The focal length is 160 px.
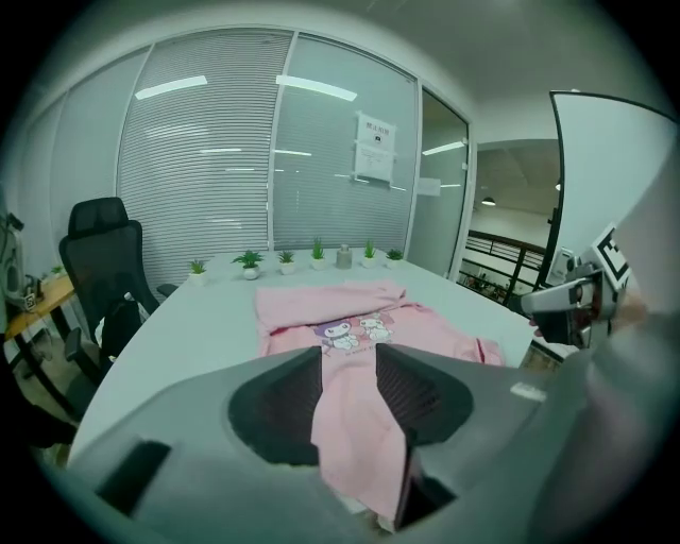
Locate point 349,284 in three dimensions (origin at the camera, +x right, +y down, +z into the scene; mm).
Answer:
(12, 52, 520)

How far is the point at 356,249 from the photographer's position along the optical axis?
1065mm

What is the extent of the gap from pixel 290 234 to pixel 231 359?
0.860 meters

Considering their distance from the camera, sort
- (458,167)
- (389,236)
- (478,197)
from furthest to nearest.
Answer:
1. (478,197)
2. (458,167)
3. (389,236)

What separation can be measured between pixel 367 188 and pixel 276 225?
0.670 meters

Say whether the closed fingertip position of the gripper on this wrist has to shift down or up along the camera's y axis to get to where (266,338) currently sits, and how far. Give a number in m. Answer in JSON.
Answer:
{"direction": "down", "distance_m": 0.074}

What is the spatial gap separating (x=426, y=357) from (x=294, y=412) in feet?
0.271

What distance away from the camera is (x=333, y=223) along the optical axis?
1.060 metres

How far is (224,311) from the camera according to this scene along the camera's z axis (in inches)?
12.77

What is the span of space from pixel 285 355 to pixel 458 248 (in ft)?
7.358

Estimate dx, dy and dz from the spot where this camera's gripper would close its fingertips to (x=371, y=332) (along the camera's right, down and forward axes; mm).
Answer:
(45, 76, 201)

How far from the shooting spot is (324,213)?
1.014 metres

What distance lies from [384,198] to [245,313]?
1166 millimetres

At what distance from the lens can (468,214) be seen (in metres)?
1.614

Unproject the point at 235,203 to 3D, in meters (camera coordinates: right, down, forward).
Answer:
(-0.632, -0.373, 0.780)

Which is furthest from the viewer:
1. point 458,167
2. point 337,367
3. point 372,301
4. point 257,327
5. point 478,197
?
point 478,197

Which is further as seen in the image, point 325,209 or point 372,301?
point 325,209

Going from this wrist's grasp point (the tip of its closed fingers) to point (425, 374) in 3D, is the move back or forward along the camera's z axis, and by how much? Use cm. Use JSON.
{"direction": "back", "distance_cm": 4.8}

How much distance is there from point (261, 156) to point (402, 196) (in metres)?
1.045

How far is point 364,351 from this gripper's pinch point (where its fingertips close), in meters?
0.175

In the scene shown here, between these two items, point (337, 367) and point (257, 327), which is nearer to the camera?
point (337, 367)

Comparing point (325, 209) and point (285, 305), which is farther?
point (325, 209)

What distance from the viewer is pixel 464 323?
340 mm

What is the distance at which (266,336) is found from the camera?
265 millimetres

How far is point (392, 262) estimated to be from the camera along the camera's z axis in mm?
689

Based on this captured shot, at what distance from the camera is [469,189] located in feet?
5.002

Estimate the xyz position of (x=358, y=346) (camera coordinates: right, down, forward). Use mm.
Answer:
(24, 141, 269)
